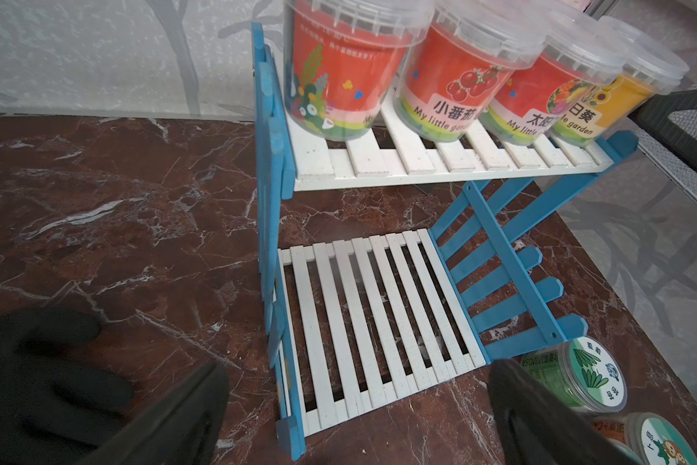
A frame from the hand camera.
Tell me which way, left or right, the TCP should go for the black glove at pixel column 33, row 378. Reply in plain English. To center on the black glove at pixel column 33, row 378, the arm must translate left.
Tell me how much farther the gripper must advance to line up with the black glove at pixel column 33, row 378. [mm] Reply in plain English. Projected onto the approach axis, the distance from the fingertips to the black glove at pixel column 33, row 378 comes to 99 mm.
